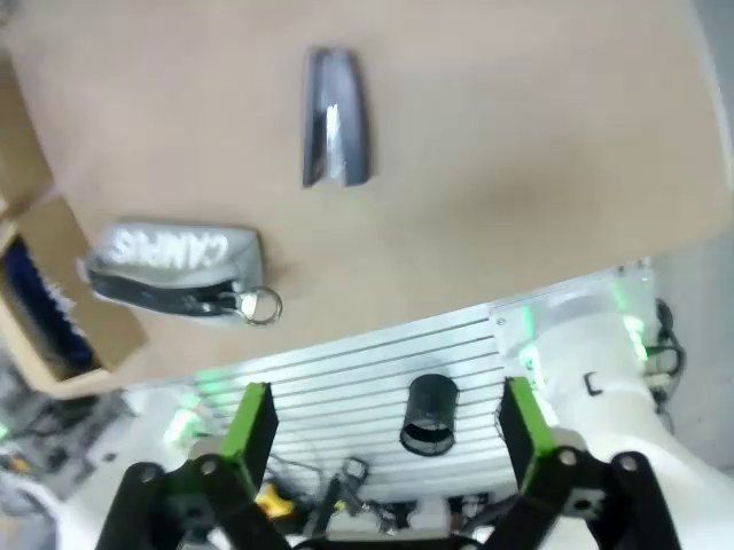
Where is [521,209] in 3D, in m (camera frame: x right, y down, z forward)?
(0.133, -0.063, 0.336)

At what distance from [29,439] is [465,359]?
2.132 metres

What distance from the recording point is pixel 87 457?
5.784 ft

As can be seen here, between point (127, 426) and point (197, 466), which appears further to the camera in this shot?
point (127, 426)

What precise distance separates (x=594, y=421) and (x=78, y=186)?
0.645 m

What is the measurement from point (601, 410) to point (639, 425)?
0.046 meters

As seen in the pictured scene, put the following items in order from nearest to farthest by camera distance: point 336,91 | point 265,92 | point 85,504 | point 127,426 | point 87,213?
point 336,91 < point 265,92 < point 87,213 < point 85,504 < point 127,426

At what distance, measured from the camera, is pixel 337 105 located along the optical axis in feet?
0.991

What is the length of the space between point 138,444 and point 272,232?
576mm

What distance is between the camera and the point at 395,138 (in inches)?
13.04

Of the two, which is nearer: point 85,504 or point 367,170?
point 367,170

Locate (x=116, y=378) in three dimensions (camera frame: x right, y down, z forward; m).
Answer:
(-0.412, 0.160, 0.582)

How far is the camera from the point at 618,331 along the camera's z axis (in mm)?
440

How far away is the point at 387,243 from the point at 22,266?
487 millimetres

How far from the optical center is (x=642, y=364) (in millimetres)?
418

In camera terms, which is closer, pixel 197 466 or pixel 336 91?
pixel 197 466

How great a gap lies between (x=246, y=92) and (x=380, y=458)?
65.8 centimetres

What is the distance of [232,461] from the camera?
0.312 feet

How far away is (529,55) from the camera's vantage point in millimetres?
275

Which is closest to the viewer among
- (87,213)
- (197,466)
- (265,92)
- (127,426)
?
(197,466)

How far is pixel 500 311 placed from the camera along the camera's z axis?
523mm

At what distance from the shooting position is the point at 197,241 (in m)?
0.394

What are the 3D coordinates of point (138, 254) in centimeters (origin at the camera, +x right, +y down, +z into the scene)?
(-24.8, -2.9, 40.1)
